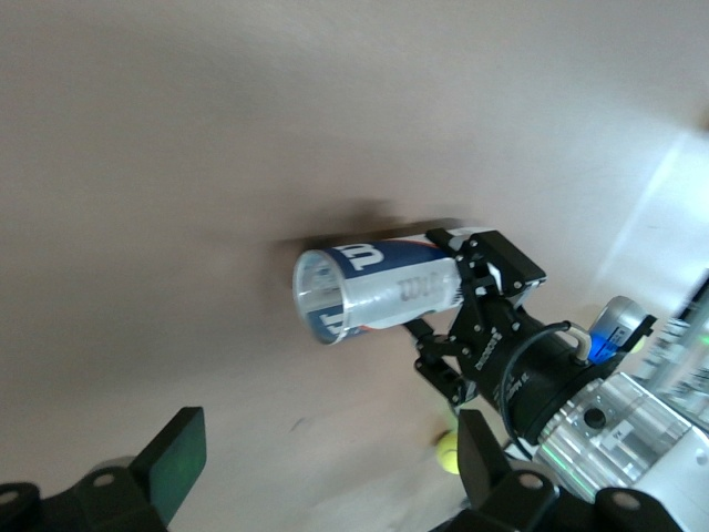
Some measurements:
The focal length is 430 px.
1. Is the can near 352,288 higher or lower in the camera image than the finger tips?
In the camera image, the can near 352,288 appears higher than the finger tips.
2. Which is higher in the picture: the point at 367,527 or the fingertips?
The fingertips are higher in the picture.
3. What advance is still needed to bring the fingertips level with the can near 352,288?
Around 13.3 centimeters to go.
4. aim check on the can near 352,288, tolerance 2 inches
yes
